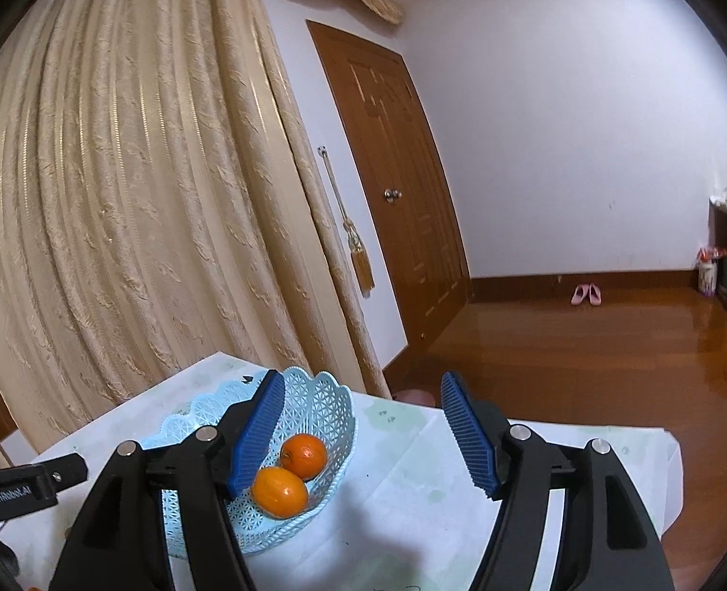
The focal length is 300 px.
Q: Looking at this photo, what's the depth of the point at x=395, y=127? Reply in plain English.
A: I'd say 5.5 ft.
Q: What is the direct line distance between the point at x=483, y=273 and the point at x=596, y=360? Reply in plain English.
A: Roughly 4.2 ft.
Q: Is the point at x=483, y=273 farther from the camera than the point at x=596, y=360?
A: Yes.
